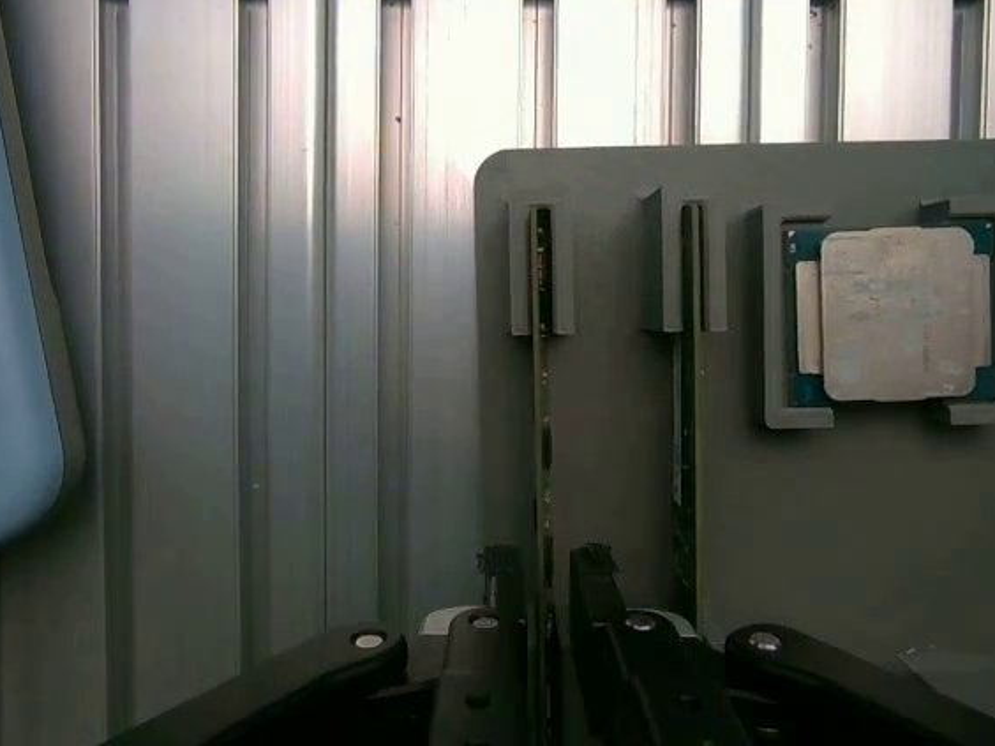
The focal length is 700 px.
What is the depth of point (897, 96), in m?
0.19
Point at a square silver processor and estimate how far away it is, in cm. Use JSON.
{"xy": [905, 291], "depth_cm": 17.2}
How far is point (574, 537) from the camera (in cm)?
18.8
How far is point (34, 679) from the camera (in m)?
0.20
